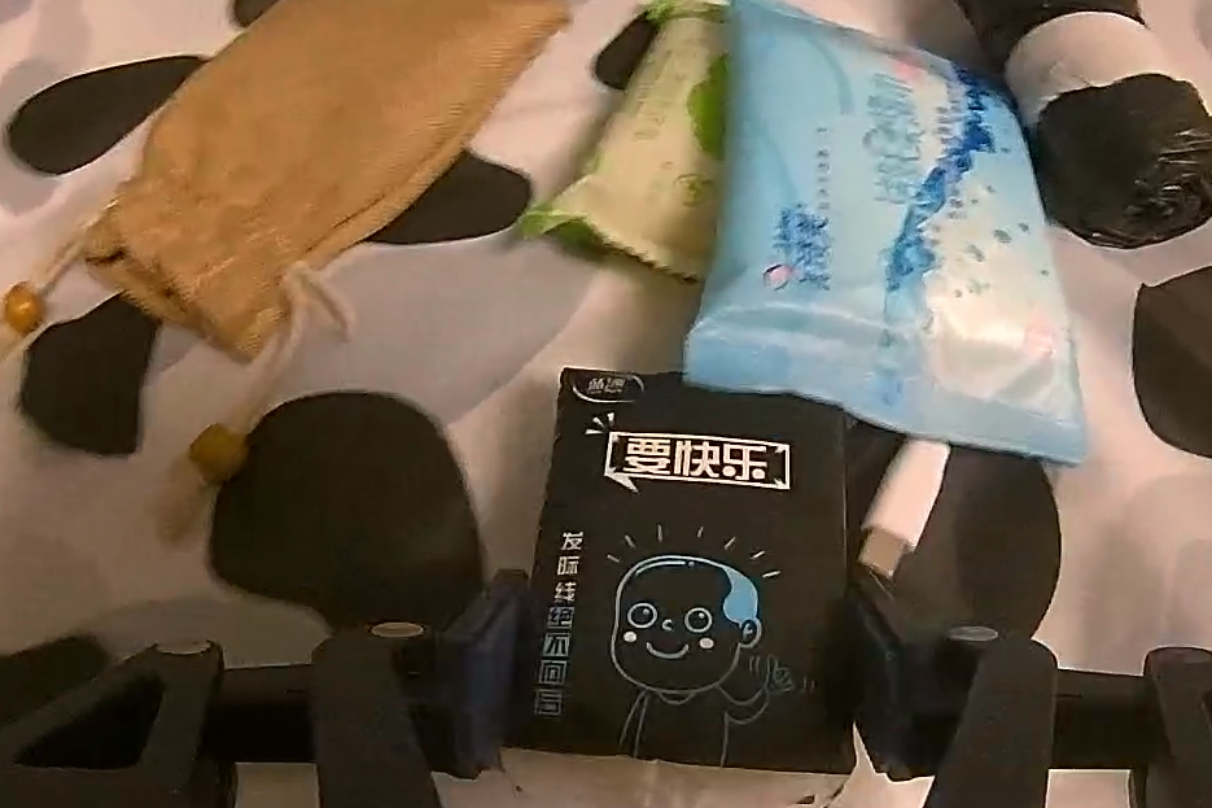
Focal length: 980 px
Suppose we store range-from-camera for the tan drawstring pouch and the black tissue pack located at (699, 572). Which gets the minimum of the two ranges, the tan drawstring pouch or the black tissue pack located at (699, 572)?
the black tissue pack
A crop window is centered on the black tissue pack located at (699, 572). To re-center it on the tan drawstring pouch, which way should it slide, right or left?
left
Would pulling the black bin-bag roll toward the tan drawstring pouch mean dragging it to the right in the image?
no
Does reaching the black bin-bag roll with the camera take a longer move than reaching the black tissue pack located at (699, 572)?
yes
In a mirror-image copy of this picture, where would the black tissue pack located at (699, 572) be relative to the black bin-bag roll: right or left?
right
